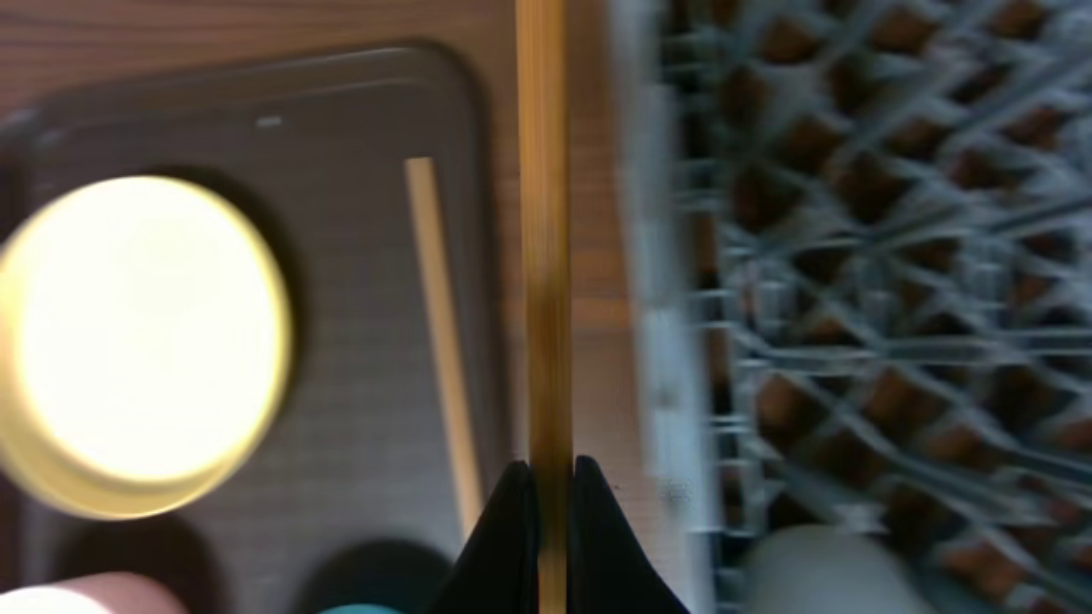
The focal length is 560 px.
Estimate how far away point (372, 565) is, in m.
0.30
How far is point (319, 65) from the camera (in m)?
0.31
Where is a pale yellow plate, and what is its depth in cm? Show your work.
Location: (145, 326)
Opposite edges: (145, 178), (145, 514)
Apparent span = 514 - 178 = 336 px
True span: about 18.5 cm
Distance = focal length * true span / apparent span = 560 * 18.5 / 336 = 30.8 cm
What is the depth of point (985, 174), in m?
0.27
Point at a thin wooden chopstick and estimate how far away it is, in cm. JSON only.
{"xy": [418, 164], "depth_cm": 30.7}
